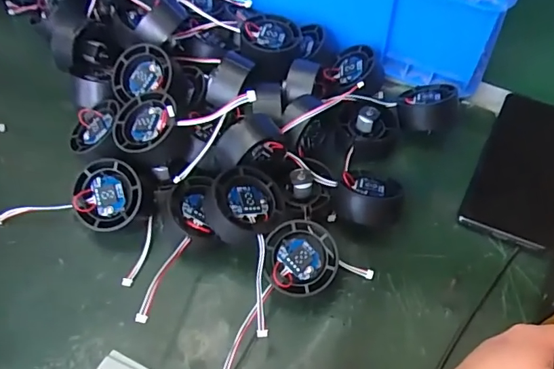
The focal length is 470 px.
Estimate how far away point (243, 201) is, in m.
0.326
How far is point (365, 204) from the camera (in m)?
0.351
